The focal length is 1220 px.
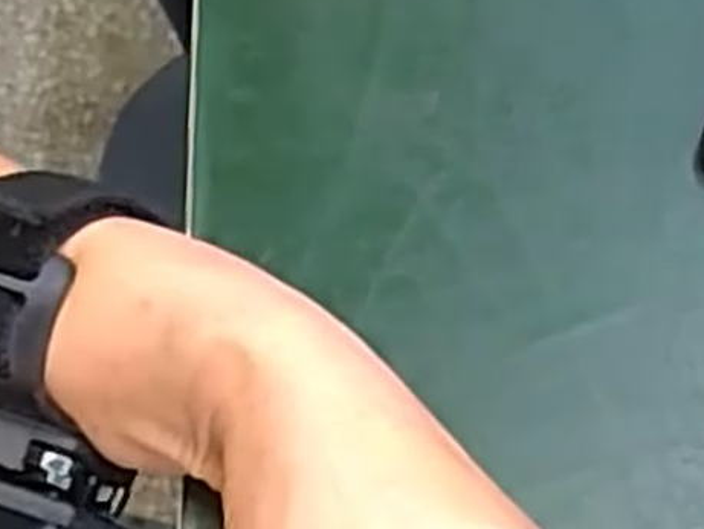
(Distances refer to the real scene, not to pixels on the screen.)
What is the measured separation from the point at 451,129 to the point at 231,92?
0.201 feet

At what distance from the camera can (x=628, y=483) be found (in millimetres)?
276

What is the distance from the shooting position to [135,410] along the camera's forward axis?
26.6 centimetres

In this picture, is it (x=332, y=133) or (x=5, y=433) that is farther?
(x=332, y=133)

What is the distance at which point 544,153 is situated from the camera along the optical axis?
0.320 metres

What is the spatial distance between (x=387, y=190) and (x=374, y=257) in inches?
0.77

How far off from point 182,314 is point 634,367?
0.109 metres

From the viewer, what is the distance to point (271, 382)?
235mm

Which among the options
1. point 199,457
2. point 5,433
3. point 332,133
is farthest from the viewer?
point 332,133

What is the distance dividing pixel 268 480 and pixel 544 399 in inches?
3.40

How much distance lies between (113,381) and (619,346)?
117 mm

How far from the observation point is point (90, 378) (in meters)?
0.264

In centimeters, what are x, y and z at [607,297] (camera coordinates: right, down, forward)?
(6.3, 0.8, 29.8)

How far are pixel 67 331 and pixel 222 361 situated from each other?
3.9cm

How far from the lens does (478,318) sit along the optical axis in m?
0.296

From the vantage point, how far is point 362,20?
0.345 metres

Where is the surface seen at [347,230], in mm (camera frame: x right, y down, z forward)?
(-1, -9, 317)

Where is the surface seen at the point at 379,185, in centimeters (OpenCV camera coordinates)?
(0.7, -2.0, 32.1)

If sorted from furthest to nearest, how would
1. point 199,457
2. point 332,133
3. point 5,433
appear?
point 332,133 → point 5,433 → point 199,457

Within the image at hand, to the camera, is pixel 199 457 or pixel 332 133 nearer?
pixel 199 457

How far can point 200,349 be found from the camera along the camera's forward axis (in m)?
0.246

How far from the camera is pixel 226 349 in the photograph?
9.57 inches
